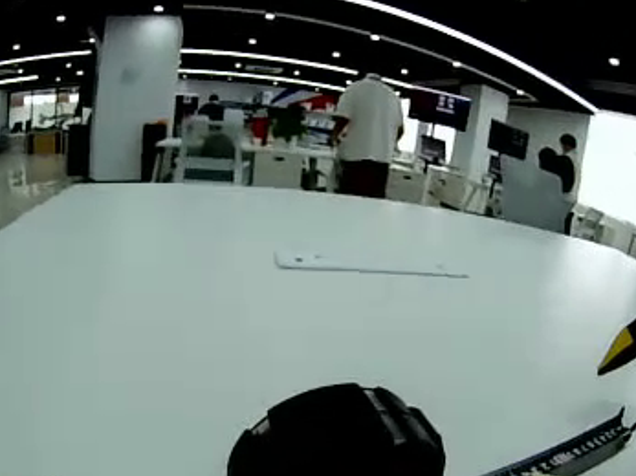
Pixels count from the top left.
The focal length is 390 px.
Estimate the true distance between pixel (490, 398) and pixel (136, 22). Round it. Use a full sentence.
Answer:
In the real scene, pixel (490, 398) and pixel (136, 22) are separated by 5.63 m, point to point.
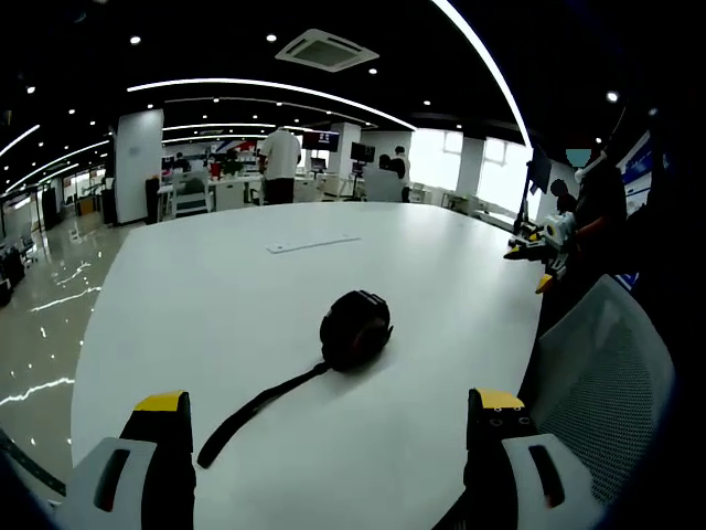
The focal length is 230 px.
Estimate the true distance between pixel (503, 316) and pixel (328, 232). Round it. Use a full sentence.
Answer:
In the real scene, pixel (503, 316) and pixel (328, 232) are separated by 0.55 m, point to point.
